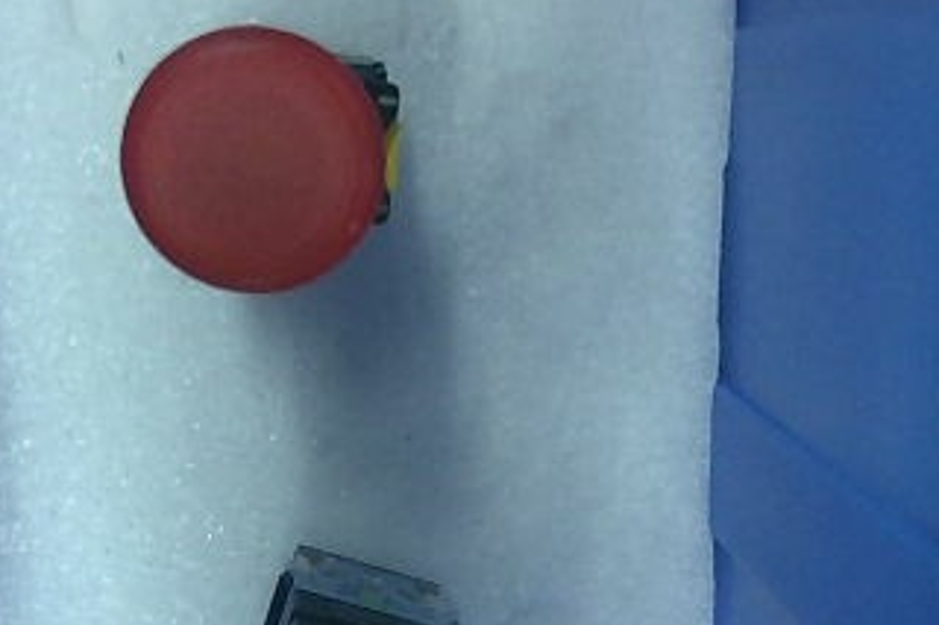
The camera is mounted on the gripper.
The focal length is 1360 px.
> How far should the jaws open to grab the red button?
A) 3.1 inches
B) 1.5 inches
B)
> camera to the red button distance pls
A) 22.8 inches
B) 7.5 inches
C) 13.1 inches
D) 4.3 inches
B)
